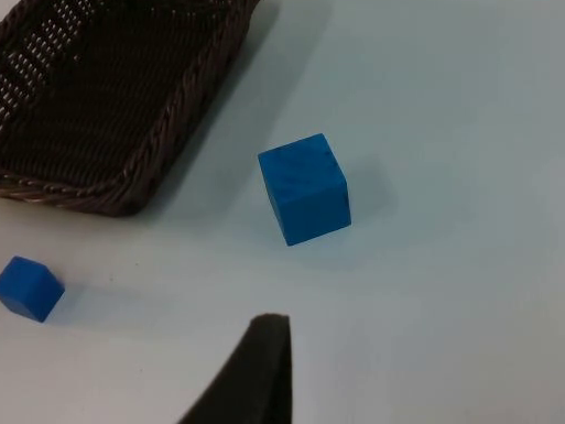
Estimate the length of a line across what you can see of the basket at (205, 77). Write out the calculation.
Real size ≈ 18.5 cm
Edges: (2, 20), (206, 108)
Size in the image = √((206 - 2)² + (108 - 20)²) = 222 px
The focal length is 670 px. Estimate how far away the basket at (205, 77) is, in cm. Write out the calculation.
Distance = focal length × real size / size in the image = 670 × 18.5 / 222 = 55.8 cm
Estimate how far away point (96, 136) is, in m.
0.549
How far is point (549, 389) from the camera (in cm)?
39.3
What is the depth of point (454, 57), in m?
0.586
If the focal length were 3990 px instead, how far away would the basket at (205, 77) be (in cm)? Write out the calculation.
Distance = focal length × real size / size in the image = 3990 × 18.5 / 222 = 332.5 cm
